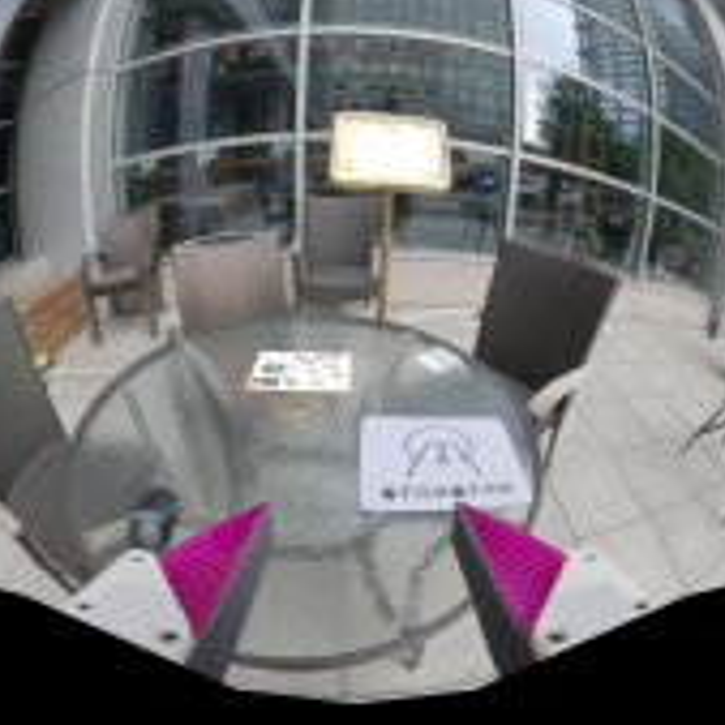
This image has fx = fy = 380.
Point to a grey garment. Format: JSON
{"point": null}
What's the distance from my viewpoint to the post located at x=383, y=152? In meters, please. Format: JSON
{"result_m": 1.20}
